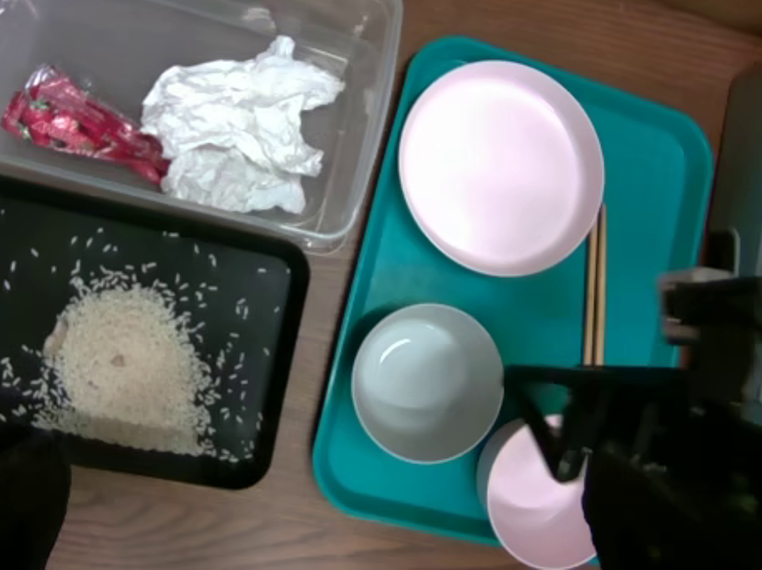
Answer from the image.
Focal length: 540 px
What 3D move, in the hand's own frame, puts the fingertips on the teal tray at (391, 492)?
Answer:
5.2 centimetres to the right, 29.0 centimetres down and 25.2 centimetres forward.
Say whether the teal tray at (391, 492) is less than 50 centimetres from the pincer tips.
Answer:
Yes.
